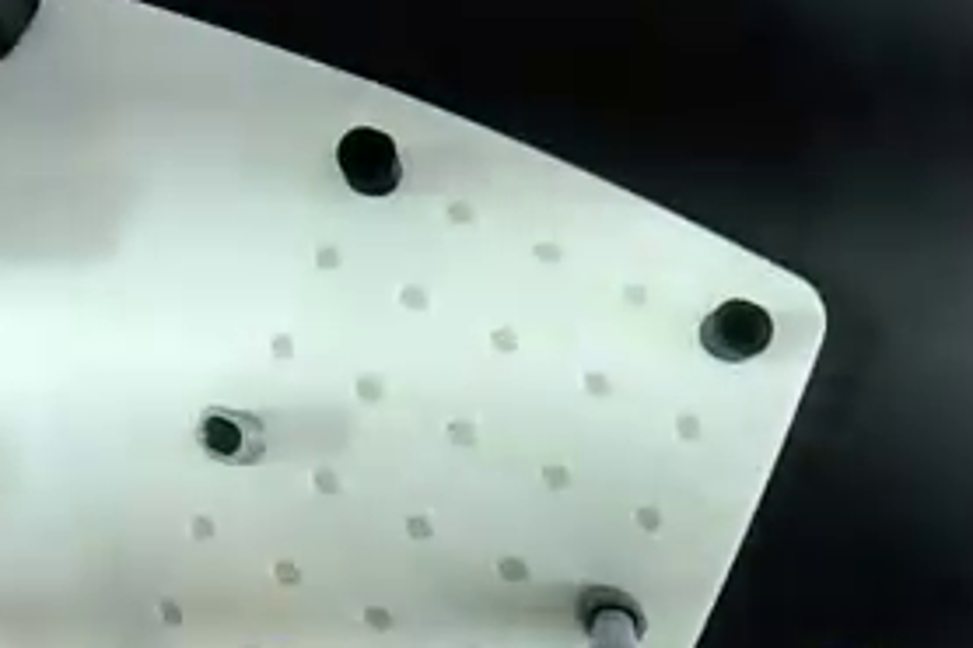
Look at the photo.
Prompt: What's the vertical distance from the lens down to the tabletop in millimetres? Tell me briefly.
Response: The camera is at 149 millimeters.

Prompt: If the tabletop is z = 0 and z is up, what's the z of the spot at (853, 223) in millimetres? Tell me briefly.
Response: It's 0 millimeters up.

